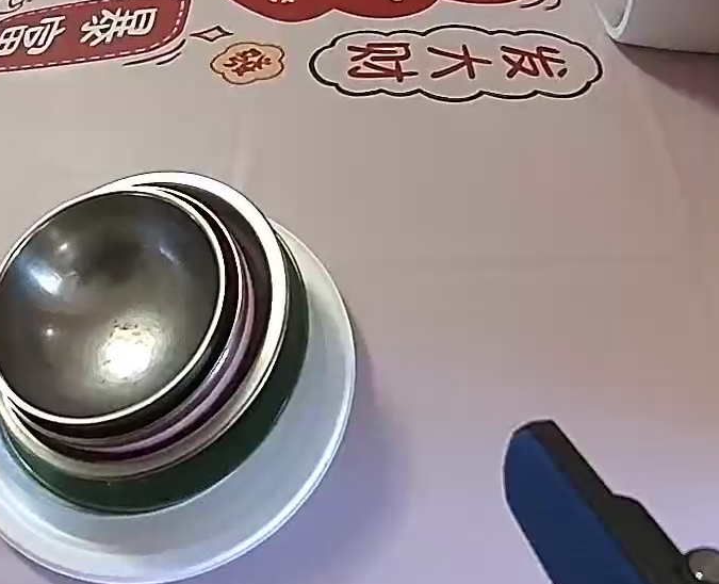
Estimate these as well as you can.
pixel <157, 196> z-depth ... 28 cm
pixel <357, 547> z-depth ... 30 cm
pixel <88, 187> z-depth ... 41 cm
pixel <136, 0> z-depth ... 52 cm
